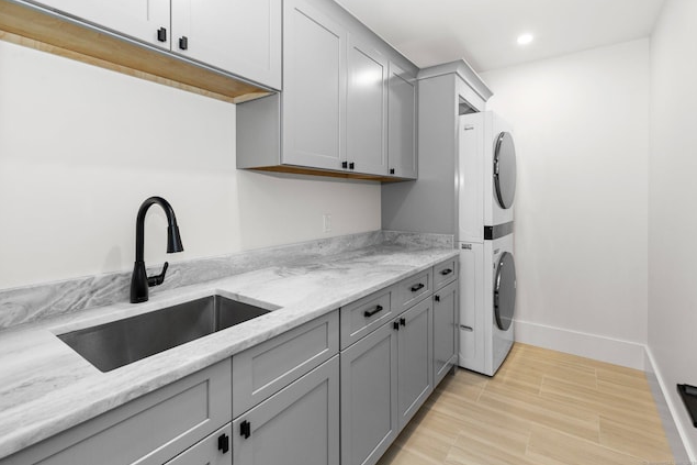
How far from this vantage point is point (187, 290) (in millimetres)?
1436

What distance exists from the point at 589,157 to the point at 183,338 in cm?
309

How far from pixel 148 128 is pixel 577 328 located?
10.9 ft

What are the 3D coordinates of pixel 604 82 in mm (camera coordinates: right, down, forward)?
(1985, -1158, 2700)

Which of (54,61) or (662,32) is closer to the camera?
(54,61)

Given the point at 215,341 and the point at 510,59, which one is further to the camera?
the point at 510,59

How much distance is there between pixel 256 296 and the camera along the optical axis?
1327 mm

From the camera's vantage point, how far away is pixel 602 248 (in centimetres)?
276

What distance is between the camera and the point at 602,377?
2.54m

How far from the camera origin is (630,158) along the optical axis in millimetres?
2629

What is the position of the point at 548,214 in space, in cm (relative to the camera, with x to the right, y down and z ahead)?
(170, -15, 296)

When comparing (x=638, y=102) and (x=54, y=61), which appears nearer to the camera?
(x=54, y=61)

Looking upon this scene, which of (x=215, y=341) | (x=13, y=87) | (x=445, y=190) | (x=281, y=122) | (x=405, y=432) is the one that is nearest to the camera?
(x=215, y=341)

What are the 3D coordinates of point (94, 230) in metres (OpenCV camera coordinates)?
(-0.92, -0.01, 1.26)

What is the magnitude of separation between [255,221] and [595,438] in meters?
2.18

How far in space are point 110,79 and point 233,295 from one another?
3.00ft

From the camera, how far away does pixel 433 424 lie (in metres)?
2.00

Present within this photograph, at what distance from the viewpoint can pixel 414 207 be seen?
273 centimetres

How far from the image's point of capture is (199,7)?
1222 millimetres

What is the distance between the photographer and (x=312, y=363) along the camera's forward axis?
3.89ft

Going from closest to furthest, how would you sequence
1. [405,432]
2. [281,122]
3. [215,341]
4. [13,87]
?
[215,341] < [13,87] < [281,122] < [405,432]

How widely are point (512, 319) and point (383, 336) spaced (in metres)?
1.77

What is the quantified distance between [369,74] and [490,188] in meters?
1.11
